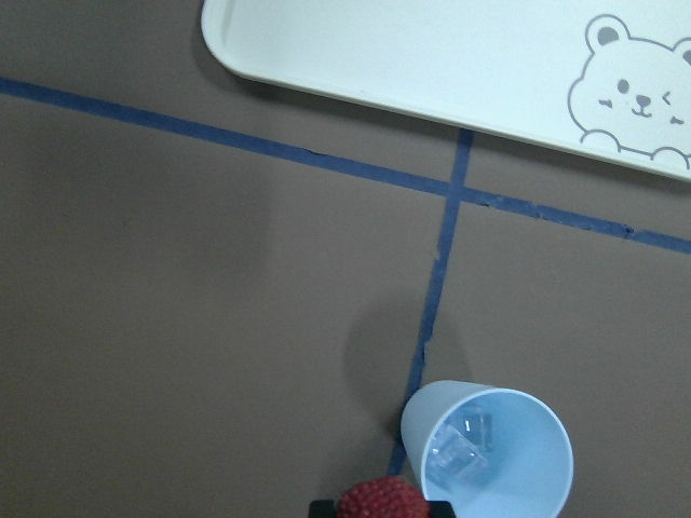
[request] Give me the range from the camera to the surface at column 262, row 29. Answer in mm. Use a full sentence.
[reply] The distance between the lens and the surface at column 262, row 29 is 318 mm.
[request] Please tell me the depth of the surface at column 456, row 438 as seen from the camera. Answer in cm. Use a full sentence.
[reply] The camera sees the surface at column 456, row 438 at a depth of 31.0 cm.
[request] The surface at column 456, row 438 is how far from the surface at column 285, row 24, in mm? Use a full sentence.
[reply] The estimated distance from the surface at column 456, row 438 to the surface at column 285, row 24 is 282 mm.
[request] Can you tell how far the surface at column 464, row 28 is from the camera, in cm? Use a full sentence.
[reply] The surface at column 464, row 28 has a depth from the camera of 33.6 cm.
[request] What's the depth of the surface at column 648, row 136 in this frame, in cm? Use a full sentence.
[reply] The surface at column 648, row 136 sits 34.9 cm from the camera.
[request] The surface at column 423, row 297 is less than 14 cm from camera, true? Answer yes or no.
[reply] no
